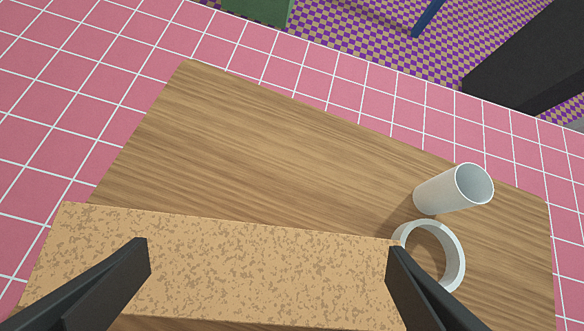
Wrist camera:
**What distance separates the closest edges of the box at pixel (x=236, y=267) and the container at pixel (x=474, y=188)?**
13.4 cm

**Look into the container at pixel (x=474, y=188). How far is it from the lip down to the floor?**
8.0 cm

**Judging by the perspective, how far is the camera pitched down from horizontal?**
67°

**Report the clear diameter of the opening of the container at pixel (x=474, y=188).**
4.8 cm

